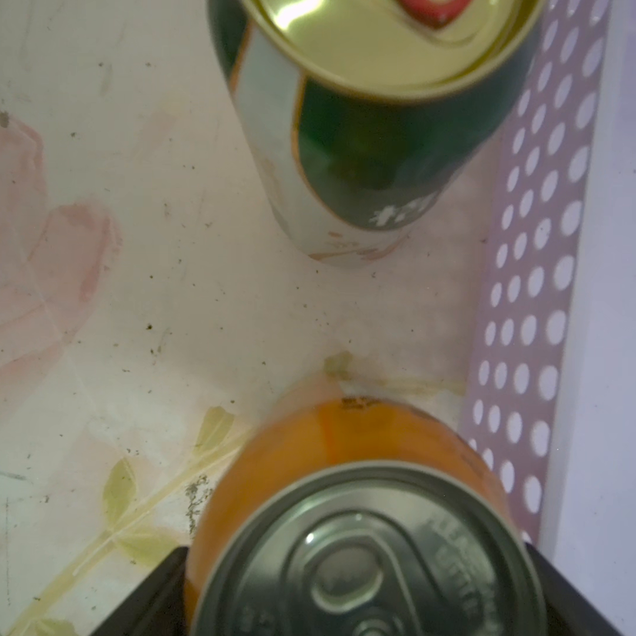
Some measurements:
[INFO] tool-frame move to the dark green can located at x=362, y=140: right: 0.002 m, up: 0.086 m, forward: 0.015 m
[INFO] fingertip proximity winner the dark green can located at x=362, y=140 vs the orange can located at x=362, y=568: the orange can
